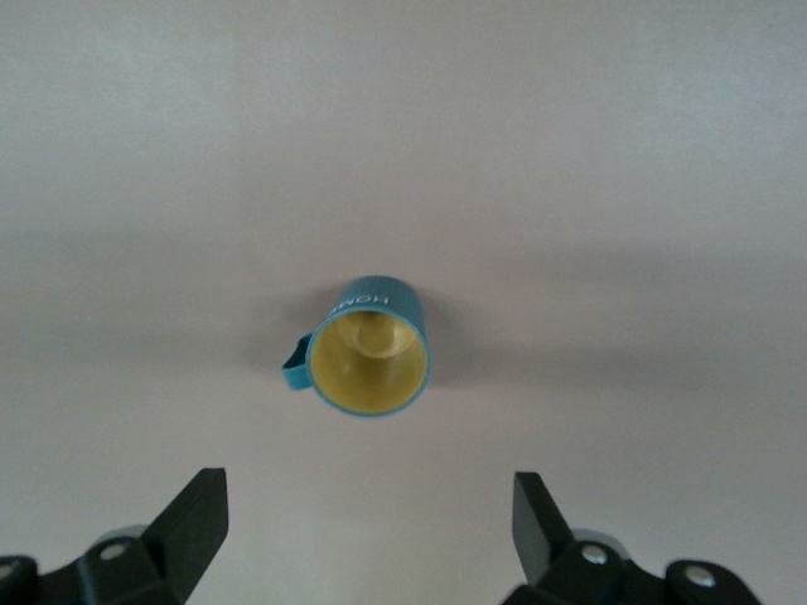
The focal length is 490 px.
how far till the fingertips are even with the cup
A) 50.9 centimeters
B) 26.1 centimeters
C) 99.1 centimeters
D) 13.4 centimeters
B
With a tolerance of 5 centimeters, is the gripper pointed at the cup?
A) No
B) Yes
B
